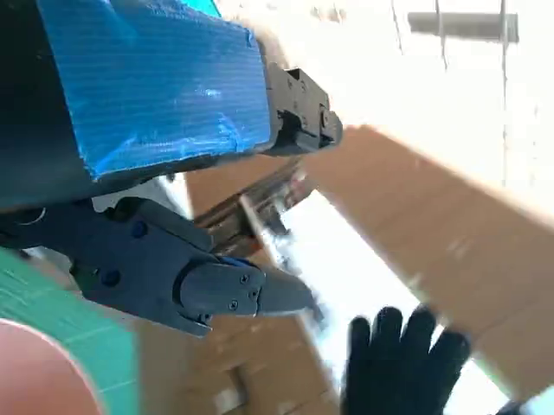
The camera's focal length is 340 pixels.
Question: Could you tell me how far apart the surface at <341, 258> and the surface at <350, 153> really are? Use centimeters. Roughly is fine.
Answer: 128 centimeters

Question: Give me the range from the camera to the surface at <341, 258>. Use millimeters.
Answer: 2743 millimeters

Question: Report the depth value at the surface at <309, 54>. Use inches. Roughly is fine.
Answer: 161 inches

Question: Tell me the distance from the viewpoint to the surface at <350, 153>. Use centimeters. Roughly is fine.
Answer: 353 centimeters

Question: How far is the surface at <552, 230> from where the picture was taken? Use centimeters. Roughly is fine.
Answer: 201 centimeters

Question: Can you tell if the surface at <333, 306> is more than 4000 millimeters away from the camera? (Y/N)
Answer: N

